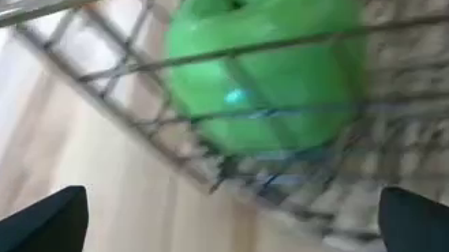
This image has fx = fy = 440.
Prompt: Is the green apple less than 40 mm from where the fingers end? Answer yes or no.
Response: no

